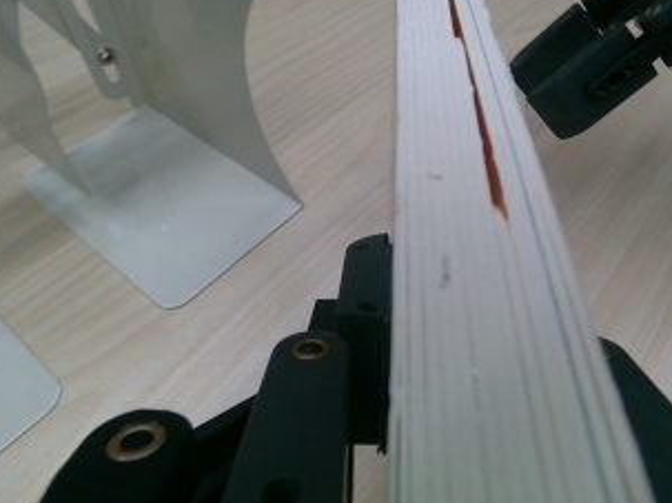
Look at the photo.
Operator: Which object lies further away from the lens, pixel (194, 262) or pixel (269, 444)?
Robot: pixel (194, 262)
Operator: Find the distance between pixel (98, 176) and the camera.
Robot: about 274 mm
Operator: Pixel (151, 286) is how far from the camera?
Robot: about 227 mm
Operator: please estimate depth for pixel (553, 151)
Robot: about 272 mm
Operator: Which of pixel (269, 202) and pixel (67, 107) is the camera farther from?
Robot: pixel (67, 107)
Operator: Distance between pixel (194, 262) and pixel (151, 286) please
Robot: about 21 mm
Operator: Tell me how far it is between pixel (553, 151) and pixel (269, 202).
Robot: about 167 mm
